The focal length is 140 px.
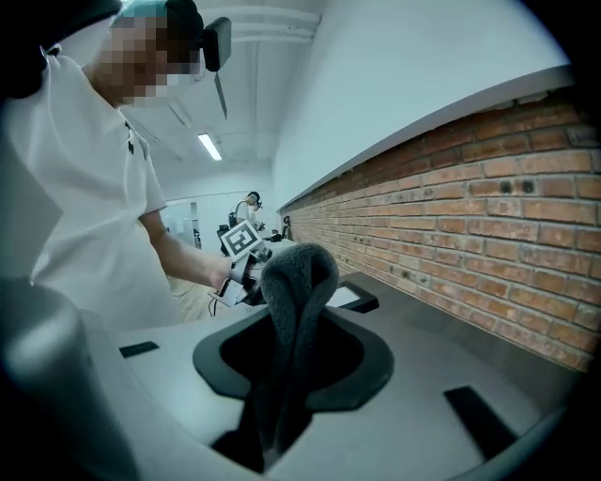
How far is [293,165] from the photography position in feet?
5.866

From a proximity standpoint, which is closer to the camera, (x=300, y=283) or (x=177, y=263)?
(x=300, y=283)

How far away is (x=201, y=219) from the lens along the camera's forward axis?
147.89 inches

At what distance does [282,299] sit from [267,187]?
445.1 cm

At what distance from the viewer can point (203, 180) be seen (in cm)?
362.5

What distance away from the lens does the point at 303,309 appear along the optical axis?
8.6cm

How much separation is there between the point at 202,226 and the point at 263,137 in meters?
3.041

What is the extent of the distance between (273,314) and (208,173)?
486.0cm

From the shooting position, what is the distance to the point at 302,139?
1333 mm

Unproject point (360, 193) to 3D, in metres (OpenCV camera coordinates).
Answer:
(0.394, -0.281, 0.849)

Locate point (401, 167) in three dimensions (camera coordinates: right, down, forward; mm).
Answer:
(473, -319, 532)

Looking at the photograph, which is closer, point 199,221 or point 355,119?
point 355,119

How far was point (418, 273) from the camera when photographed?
1.656 ft

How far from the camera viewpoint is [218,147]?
118.54 inches

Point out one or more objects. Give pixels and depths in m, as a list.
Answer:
- grey cloth [299, 272]: 0.089 m

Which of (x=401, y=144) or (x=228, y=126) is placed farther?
(x=228, y=126)

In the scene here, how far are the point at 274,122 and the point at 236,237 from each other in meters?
3.133

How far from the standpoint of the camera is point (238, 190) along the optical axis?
3946 mm
